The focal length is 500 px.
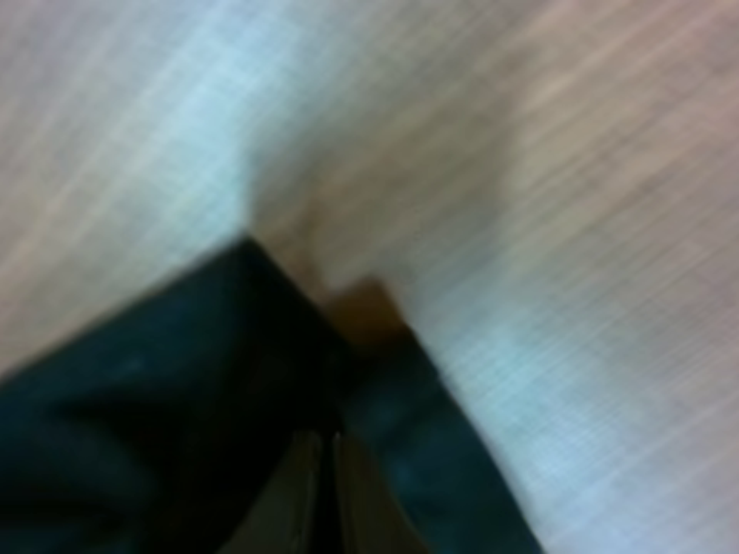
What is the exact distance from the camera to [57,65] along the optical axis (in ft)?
0.48

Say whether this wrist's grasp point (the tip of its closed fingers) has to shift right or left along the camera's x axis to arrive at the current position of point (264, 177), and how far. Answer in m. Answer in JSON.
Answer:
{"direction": "left", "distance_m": 0.026}

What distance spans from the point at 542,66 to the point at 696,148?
2.34 inches

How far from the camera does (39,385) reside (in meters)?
0.18

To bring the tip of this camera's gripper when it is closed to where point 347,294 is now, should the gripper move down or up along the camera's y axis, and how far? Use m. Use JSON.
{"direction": "up", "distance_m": 0.028}

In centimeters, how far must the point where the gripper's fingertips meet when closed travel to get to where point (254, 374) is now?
9.4

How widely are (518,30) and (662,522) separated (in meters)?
0.20

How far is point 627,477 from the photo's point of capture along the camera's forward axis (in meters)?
0.21

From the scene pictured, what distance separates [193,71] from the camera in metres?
0.15

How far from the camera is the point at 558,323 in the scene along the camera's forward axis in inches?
7.40

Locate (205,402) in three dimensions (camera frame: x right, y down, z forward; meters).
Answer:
(-0.062, 0.047, 0.184)

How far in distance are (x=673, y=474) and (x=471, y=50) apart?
0.18 meters

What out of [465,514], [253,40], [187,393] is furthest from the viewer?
[465,514]

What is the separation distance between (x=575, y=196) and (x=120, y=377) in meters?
0.17

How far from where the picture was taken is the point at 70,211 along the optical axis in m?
0.16

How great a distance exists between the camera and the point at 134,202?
0.16m

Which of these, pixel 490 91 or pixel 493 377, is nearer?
pixel 490 91

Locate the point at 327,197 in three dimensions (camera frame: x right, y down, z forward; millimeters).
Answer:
(-14, -27, 167)

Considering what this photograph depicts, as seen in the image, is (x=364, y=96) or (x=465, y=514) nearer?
(x=364, y=96)

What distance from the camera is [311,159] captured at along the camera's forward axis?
0.16 metres

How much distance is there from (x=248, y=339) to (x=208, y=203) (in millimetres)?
50

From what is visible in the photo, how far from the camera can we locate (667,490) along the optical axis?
0.704ft

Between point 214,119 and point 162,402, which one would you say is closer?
point 214,119

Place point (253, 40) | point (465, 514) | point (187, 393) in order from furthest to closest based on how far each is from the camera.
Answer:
point (465, 514), point (187, 393), point (253, 40)

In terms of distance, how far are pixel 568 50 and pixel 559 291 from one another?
3.14 inches

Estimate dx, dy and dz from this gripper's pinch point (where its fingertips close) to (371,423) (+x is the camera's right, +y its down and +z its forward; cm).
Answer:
(0.9, 2.1, 9.5)

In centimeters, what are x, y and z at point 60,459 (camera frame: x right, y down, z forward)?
(-12.0, 7.1, 18.3)
